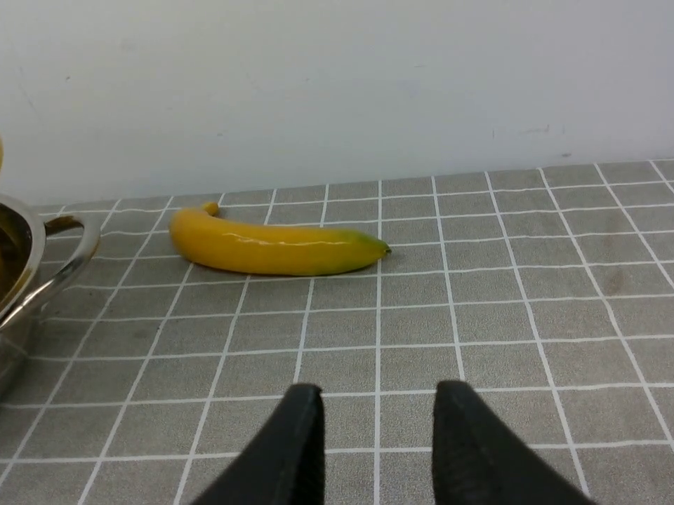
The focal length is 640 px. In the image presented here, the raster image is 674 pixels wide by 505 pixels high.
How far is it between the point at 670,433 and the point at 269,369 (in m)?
0.206

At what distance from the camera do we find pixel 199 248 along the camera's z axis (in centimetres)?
44.7

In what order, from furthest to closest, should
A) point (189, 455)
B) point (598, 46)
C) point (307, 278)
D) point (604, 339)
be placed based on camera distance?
1. point (598, 46)
2. point (307, 278)
3. point (604, 339)
4. point (189, 455)

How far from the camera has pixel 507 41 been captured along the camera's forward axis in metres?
0.492

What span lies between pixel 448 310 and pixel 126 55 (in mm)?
327

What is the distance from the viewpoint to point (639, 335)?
354 millimetres

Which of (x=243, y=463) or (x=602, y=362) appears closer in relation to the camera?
(x=243, y=463)

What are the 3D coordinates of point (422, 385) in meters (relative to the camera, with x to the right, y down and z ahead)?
(0.045, 0.071, 0.337)

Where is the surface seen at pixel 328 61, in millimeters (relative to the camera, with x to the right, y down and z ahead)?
(-7, -151, 507)

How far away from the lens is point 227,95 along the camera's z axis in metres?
0.527

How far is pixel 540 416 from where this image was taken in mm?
310

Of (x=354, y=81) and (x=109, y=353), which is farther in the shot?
(x=354, y=81)

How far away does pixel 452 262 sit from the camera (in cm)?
43.4

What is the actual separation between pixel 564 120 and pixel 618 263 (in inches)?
6.35

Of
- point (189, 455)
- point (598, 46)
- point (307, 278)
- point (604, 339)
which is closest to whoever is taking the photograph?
point (189, 455)

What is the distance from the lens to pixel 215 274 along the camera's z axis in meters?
0.449

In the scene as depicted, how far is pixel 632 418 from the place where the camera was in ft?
0.997

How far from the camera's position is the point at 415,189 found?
1.753 ft

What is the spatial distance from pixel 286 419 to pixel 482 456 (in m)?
0.031

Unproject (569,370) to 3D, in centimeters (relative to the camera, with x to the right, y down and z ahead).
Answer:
(12.4, 6.3, 33.6)

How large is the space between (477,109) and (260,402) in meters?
0.314

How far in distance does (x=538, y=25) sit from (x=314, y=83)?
17.8cm
